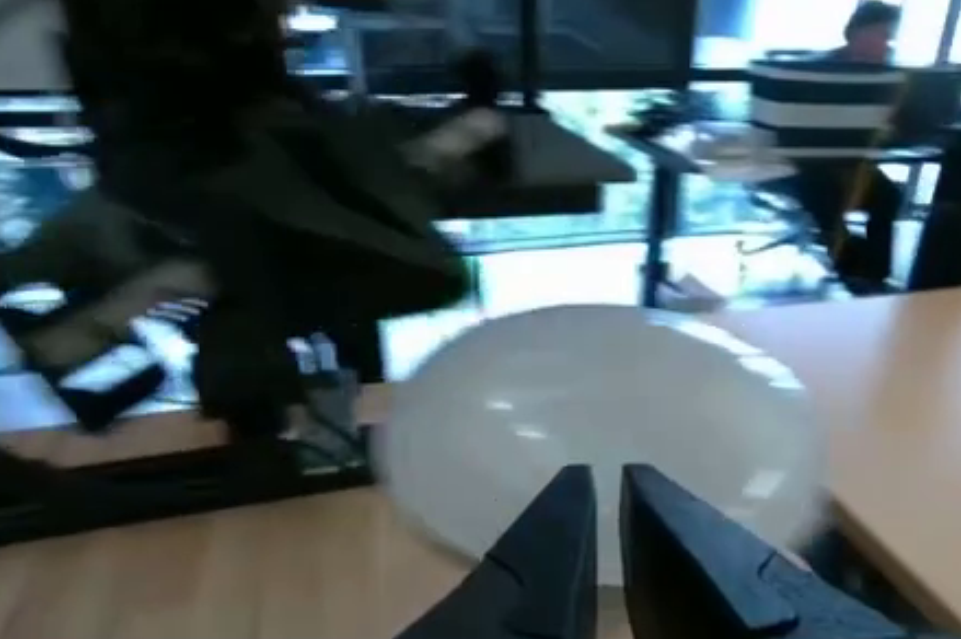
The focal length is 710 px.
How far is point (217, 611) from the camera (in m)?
0.507
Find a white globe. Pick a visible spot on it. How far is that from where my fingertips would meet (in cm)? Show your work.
Where the fingertips would meet: at (612, 493), depth ~ 10.9 cm
White globe: at (603, 388), depth ~ 15.4 cm
Ahead = object depth - fingertip depth = 15.4 - 10.9 = 4.5 cm
Right of the fingertips ~ 0.2 cm
Down from the fingertips ~ -1.5 cm
Distance = sqrt(ahead**2 + right**2 + down**2) = sqrt(4.5**2 + 0.2**2 + (-1.5)**2) = 4.7 cm
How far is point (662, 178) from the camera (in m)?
2.425
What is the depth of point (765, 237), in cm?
322.6
